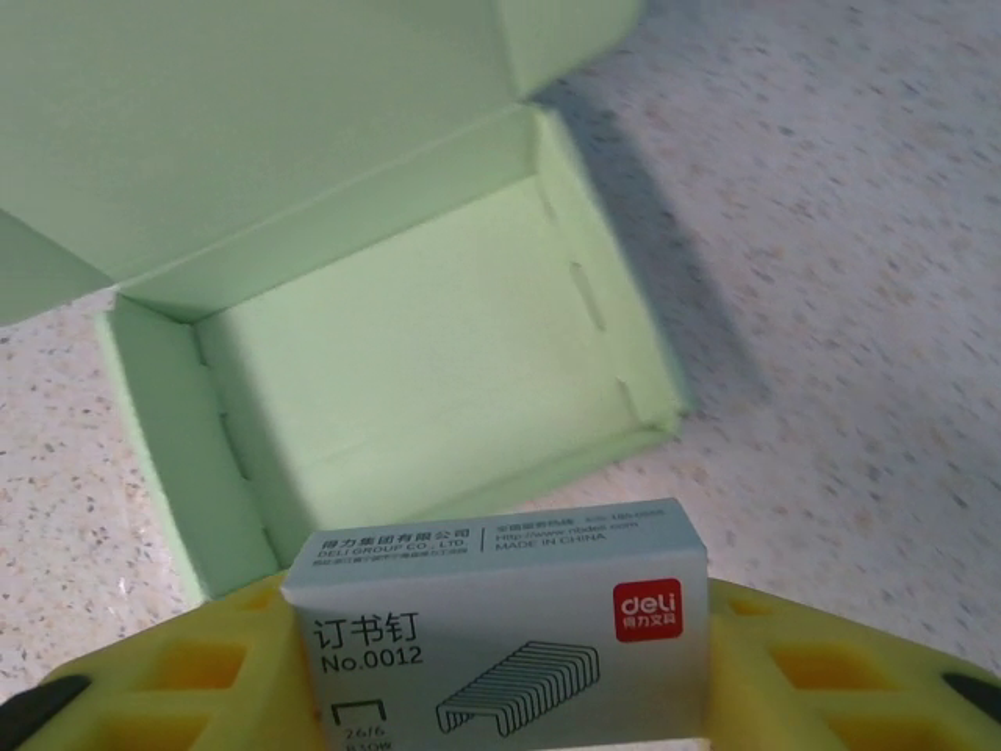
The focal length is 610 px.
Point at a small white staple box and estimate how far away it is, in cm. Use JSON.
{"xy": [551, 629], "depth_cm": 7.3}
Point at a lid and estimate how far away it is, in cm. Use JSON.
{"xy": [165, 125], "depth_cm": 14.7}
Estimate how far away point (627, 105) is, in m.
0.223
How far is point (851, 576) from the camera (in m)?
0.199
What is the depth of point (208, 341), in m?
0.229
